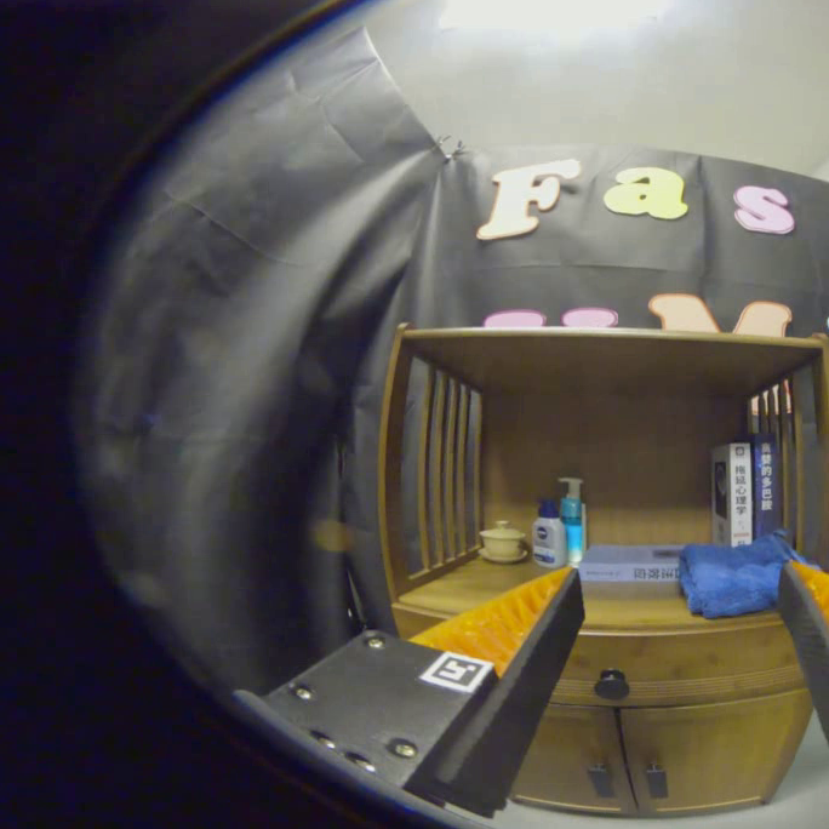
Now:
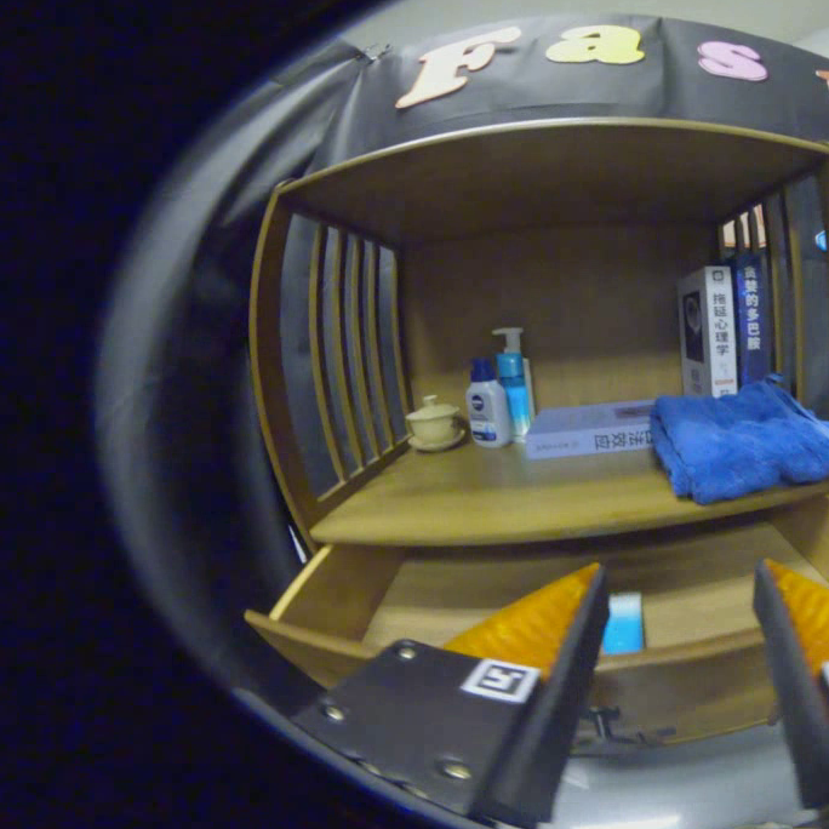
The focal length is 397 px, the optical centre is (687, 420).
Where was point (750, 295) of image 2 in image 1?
[765, 466]
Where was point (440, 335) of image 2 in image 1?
[513, 470]
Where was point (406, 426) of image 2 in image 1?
[478, 539]
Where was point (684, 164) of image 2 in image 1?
[712, 361]
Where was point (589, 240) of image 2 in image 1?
[642, 407]
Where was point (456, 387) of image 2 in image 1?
[524, 517]
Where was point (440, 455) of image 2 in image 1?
[505, 566]
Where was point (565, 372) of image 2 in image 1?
[615, 518]
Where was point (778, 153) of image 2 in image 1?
[784, 352]
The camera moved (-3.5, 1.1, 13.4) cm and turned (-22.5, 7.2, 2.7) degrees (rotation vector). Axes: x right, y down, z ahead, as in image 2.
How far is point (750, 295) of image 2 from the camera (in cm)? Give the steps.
In image 1: (765, 466)
Lens distortion: too large to triangulate
Estimated depth ~ 46.1 cm
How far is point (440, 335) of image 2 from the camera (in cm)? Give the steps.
In image 1: (513, 470)
Lens distortion: too large to triangulate
Estimated depth ~ 52.1 cm
